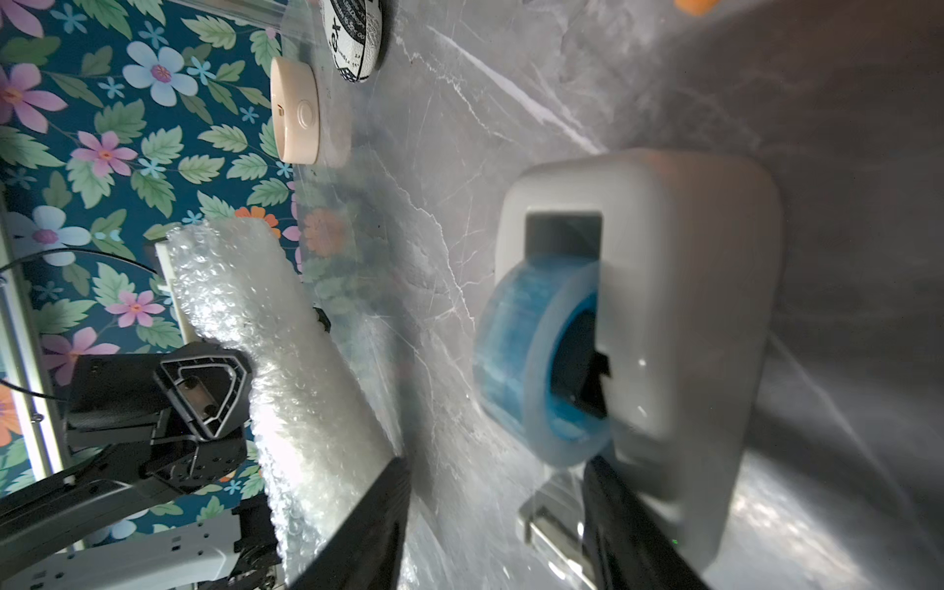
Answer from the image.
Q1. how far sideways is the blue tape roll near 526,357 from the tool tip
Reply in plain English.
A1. Around 8 millimeters to the right.

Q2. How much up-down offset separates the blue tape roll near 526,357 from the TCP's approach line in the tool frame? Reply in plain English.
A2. I'd say 46 millimeters up.

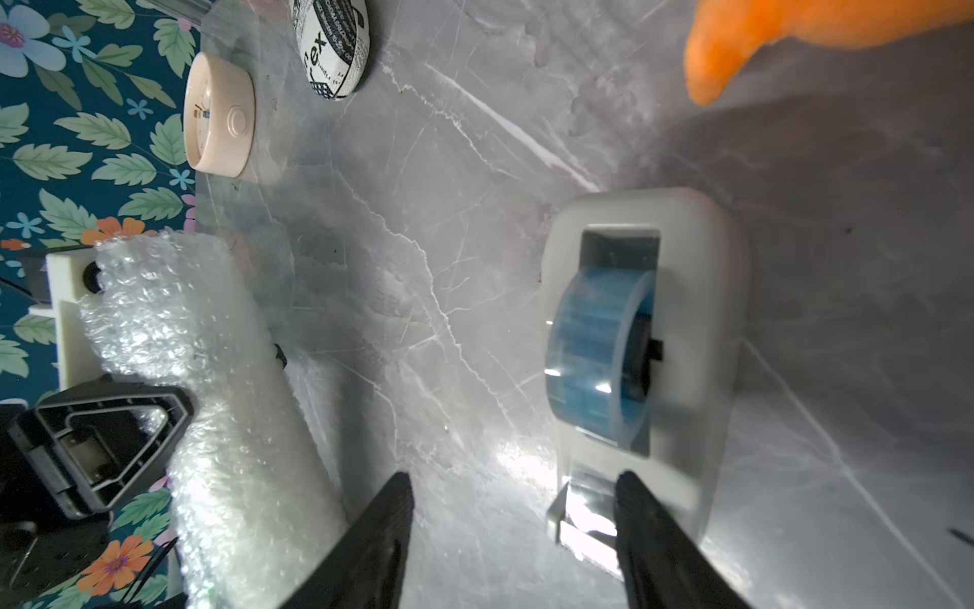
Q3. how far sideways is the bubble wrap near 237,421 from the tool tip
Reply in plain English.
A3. Around 152 millimeters to the left.

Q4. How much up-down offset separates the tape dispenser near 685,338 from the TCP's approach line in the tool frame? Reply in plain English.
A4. I'd say 40 millimeters up.

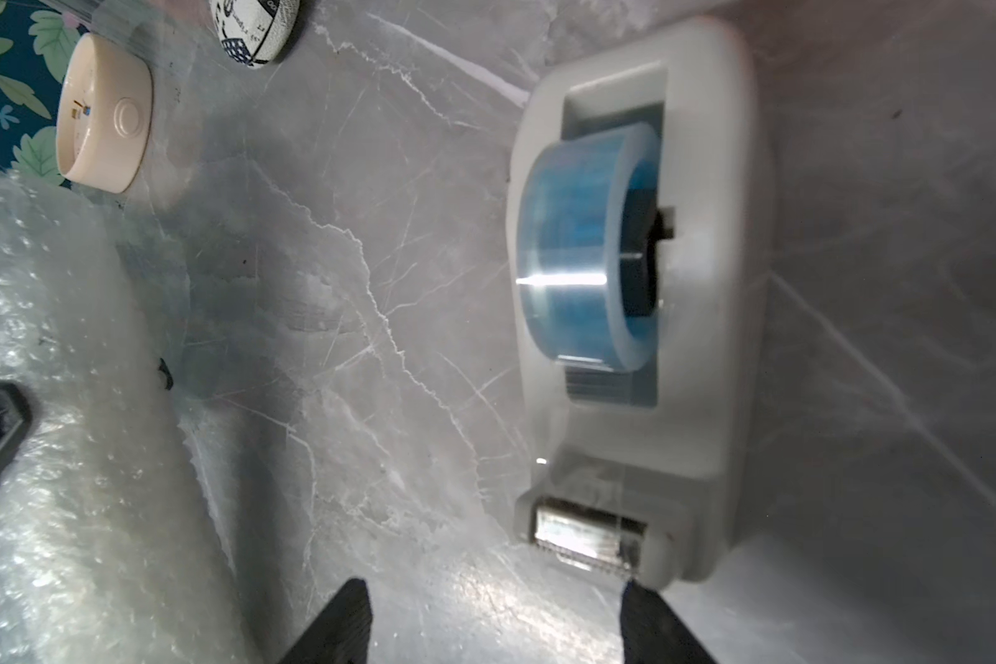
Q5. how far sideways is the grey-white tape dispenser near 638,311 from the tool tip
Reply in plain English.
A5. Around 32 millimeters to the right.

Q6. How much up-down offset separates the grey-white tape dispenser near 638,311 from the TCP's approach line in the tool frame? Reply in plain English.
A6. I'd say 58 millimeters up.

